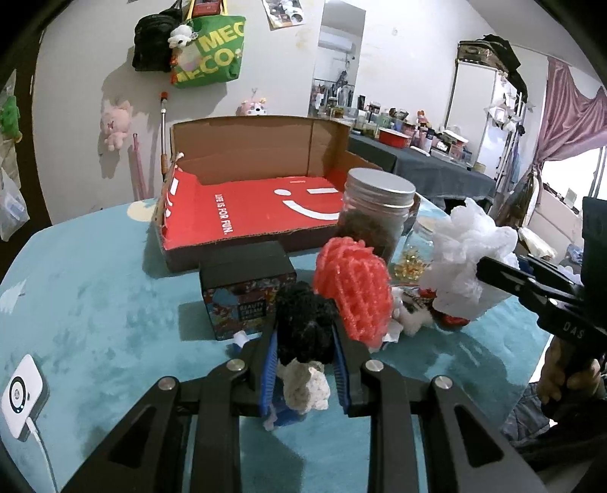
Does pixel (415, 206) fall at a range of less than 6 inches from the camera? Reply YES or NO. NO
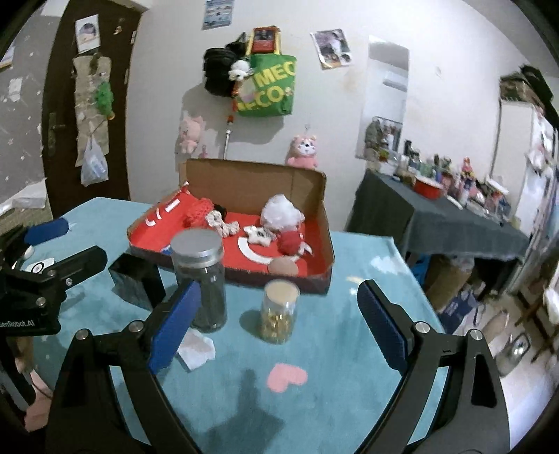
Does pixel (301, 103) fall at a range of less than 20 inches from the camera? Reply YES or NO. NO
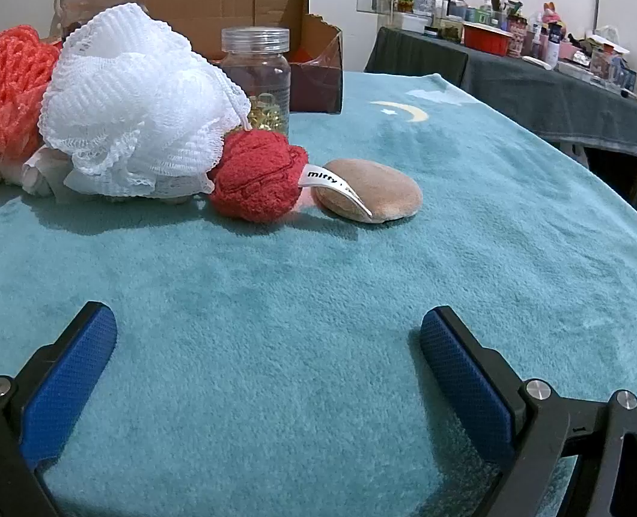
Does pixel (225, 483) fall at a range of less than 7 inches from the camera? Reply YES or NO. YES
